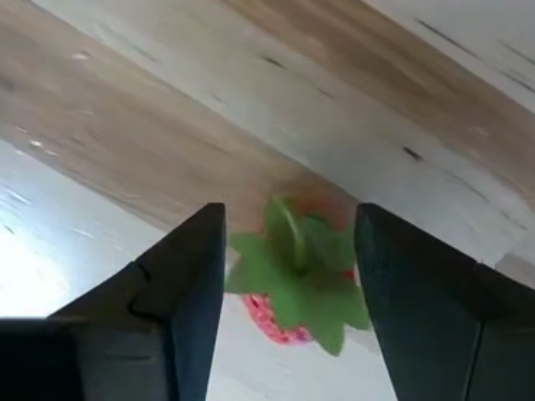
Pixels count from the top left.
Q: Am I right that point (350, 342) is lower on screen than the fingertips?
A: yes
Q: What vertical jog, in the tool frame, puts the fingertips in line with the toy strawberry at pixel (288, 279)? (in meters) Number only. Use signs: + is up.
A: -0.02
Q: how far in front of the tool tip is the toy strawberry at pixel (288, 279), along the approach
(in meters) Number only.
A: 0.01
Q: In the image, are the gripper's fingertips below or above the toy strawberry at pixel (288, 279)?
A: above
